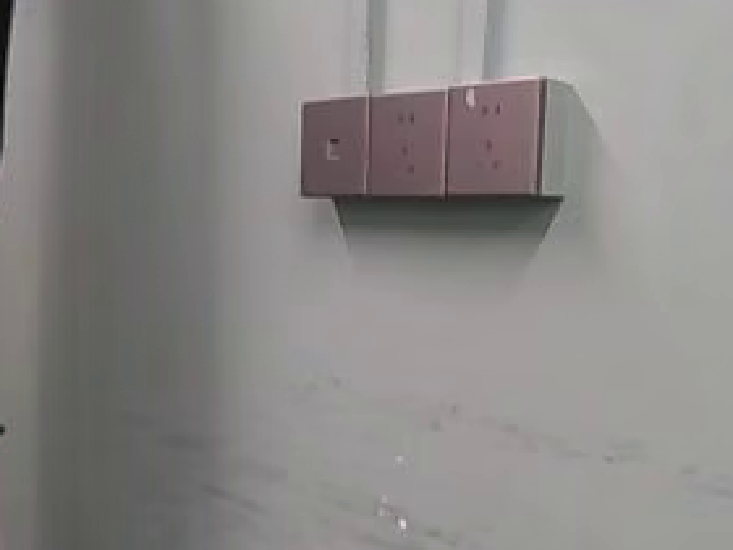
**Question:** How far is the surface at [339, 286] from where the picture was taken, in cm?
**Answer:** 98.4 cm

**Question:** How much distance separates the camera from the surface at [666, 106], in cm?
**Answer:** 75.0 cm

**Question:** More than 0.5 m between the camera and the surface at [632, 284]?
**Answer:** Yes

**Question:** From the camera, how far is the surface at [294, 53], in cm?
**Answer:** 103.6 cm

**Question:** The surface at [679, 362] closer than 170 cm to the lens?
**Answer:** Yes

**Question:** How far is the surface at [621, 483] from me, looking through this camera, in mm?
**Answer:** 767 mm

